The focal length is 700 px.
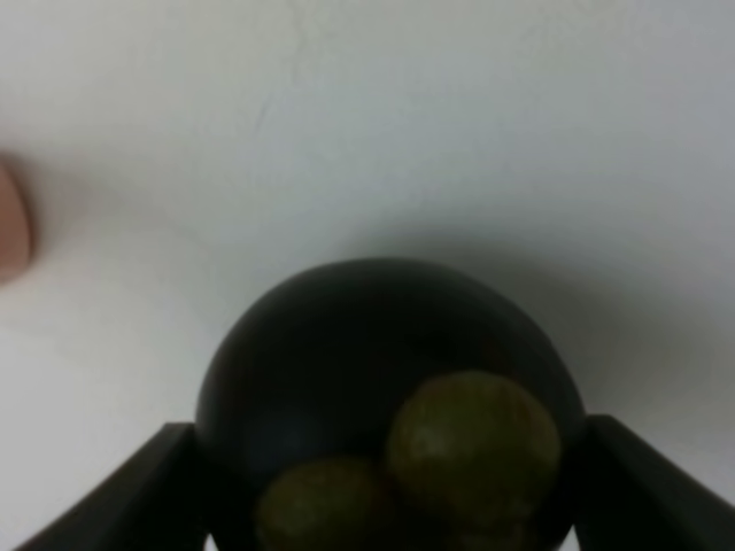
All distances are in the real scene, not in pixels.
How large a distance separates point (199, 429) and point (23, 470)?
8.2cm

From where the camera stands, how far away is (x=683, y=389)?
0.140 meters

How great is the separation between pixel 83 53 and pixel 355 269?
0.250 ft

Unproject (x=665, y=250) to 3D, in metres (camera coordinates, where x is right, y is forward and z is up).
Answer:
(0.056, 0.135, 0.005)

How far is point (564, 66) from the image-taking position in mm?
131

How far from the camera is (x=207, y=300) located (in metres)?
0.150

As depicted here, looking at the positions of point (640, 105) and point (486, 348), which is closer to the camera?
point (486, 348)

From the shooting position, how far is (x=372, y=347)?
0.099 meters

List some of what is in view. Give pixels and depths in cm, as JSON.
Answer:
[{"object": "dark mangosteen", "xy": [346, 367], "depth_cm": 9.8}]

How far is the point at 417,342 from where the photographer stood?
0.100 m

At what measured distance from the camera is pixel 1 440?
165 millimetres

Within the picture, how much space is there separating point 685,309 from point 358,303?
0.071 meters

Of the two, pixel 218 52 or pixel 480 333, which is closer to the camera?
pixel 480 333

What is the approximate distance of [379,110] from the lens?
0.137 meters

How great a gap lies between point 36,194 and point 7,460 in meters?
0.065

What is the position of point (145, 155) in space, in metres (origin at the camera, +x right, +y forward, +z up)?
(-0.046, 0.144, 0.025)

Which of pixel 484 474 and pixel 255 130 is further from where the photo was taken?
pixel 255 130

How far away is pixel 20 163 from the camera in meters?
0.148
